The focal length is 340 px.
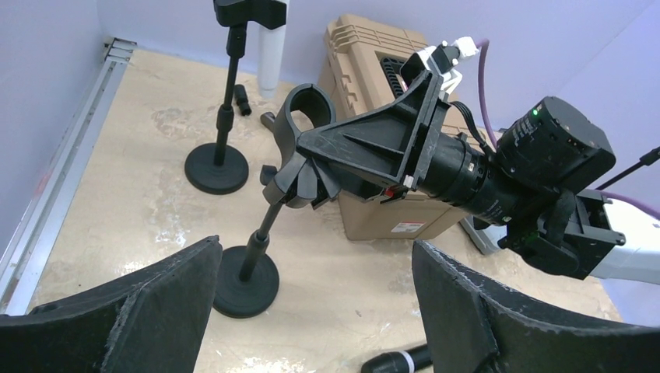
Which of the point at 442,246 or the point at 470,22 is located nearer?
the point at 442,246

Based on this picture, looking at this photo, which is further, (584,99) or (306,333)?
(584,99)

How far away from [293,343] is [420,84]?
15.52 inches

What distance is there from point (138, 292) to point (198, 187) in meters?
0.52

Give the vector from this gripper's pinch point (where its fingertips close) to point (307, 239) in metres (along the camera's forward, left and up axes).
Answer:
(0.439, 0.040, -0.064)

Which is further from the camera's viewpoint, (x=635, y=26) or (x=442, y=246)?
(x=635, y=26)

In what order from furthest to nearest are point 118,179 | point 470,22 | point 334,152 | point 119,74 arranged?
point 470,22 → point 119,74 → point 118,179 → point 334,152

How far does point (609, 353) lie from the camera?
1.87 inches

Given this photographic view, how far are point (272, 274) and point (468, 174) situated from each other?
0.34 m

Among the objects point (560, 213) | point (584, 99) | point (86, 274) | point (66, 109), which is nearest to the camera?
point (560, 213)

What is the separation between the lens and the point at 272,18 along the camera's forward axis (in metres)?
0.38

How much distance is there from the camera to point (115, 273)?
1.474 ft

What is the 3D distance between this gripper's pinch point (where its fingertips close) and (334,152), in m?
0.12

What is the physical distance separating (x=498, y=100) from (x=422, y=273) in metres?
1.02

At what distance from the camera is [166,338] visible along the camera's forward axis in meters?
0.10

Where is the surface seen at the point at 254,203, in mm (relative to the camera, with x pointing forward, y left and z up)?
(591, 143, -24)

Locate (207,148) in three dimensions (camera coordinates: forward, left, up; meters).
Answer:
(0.605, 0.232, 0.075)

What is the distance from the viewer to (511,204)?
11.61 inches

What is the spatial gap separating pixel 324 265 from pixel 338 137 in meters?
0.36

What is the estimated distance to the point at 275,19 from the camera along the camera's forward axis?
385mm

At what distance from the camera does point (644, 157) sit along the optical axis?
2.063 feet

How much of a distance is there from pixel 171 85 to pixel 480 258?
0.74 m

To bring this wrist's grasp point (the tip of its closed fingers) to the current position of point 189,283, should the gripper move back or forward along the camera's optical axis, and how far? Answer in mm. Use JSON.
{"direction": "back", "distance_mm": 37}

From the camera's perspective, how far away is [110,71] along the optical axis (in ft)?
2.21

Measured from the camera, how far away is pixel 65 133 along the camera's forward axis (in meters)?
0.57

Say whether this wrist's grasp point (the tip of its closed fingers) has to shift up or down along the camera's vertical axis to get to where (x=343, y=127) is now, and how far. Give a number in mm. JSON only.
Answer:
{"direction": "up", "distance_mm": 72}

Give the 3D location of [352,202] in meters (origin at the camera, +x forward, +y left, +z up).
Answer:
(0.588, -0.031, -0.023)
